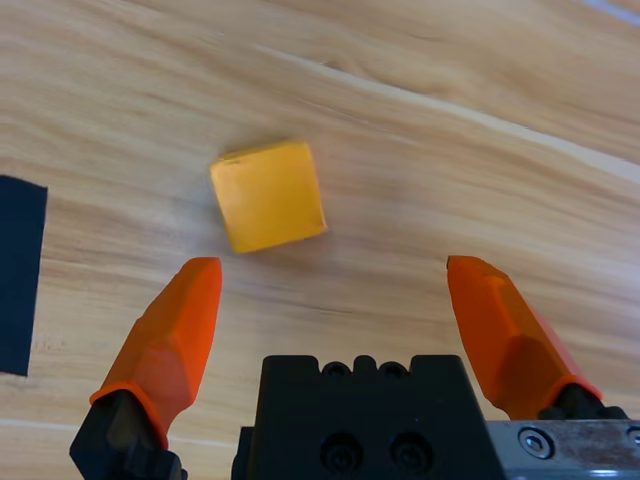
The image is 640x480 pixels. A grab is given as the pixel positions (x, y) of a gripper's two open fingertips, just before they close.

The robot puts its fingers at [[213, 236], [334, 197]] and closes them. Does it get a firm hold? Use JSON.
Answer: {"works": true}

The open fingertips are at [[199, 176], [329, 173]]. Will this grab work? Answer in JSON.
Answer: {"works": true}

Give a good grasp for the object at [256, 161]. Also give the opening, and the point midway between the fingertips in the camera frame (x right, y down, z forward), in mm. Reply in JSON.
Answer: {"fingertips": [[203, 206], [332, 174]], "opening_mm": 63, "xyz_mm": [-24, -28, 187]}

